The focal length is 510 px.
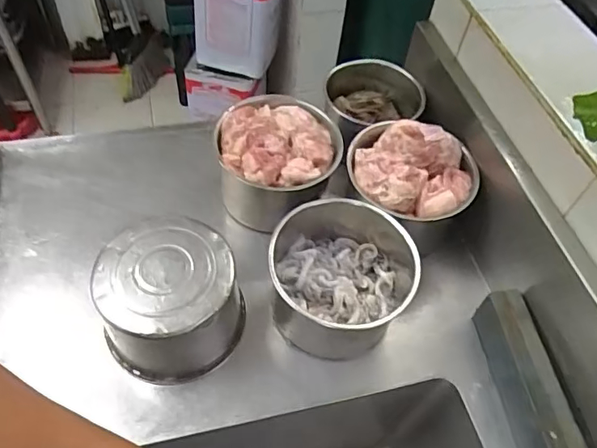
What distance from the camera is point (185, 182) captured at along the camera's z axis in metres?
0.823

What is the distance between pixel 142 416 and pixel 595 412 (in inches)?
20.35

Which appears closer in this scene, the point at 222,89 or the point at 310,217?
the point at 310,217

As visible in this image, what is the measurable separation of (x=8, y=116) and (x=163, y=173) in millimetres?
1584

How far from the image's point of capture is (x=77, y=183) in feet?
2.615

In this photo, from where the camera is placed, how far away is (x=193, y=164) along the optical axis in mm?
833

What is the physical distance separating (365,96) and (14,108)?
5.755 ft

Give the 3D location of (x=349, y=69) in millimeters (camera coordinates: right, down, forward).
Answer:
(86, -260, 856)

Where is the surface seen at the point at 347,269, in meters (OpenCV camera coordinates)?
(0.064, 0.060, 0.665)

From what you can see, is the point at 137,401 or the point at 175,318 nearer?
the point at 175,318

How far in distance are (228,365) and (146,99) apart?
6.769 ft

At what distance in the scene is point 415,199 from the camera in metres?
0.678

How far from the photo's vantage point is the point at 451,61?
2.542 feet

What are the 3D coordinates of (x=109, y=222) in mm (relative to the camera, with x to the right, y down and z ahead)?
(-281, -2, 758)

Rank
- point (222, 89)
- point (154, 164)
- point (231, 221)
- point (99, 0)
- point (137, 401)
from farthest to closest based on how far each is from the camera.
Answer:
point (99, 0) → point (222, 89) → point (154, 164) → point (231, 221) → point (137, 401)

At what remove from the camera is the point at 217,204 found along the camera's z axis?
2.571ft

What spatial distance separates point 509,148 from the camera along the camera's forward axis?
66.3cm

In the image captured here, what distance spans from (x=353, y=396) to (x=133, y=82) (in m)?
2.226

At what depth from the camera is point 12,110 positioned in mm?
2060

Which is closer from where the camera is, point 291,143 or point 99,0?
point 291,143

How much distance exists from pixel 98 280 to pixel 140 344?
0.098 metres

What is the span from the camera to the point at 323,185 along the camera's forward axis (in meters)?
0.691

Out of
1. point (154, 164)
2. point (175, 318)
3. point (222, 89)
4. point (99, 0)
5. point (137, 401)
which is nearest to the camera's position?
point (175, 318)
